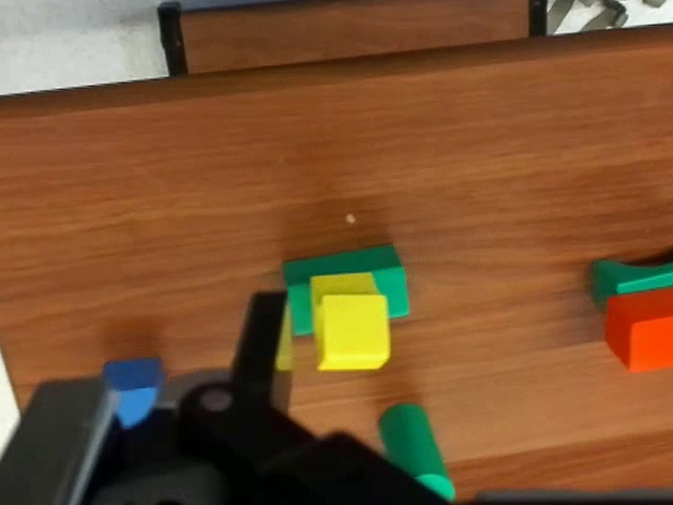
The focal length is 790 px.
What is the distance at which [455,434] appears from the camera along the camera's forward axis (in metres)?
0.489

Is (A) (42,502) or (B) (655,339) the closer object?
(A) (42,502)

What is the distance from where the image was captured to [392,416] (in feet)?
1.534

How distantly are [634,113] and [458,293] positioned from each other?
0.448 feet

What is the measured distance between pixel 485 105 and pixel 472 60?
24 millimetres

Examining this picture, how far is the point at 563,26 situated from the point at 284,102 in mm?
840

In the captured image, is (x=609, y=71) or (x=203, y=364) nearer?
(x=609, y=71)

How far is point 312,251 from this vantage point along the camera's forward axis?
1.362ft

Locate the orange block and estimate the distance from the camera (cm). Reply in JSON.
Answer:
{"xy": [662, 326], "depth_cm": 39.1}

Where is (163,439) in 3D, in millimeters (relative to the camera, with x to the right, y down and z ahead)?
(-25, 27, 114)

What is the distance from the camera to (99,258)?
0.400 metres

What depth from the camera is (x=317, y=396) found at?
0.461m

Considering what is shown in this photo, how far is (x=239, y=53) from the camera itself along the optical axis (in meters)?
1.034

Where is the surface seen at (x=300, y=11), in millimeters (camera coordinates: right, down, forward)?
(-46, -315, 1020)

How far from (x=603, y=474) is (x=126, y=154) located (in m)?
0.367

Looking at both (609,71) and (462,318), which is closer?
(609,71)

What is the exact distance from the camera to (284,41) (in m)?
1.034

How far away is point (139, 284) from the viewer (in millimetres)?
410

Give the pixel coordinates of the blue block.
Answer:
(133, 388)
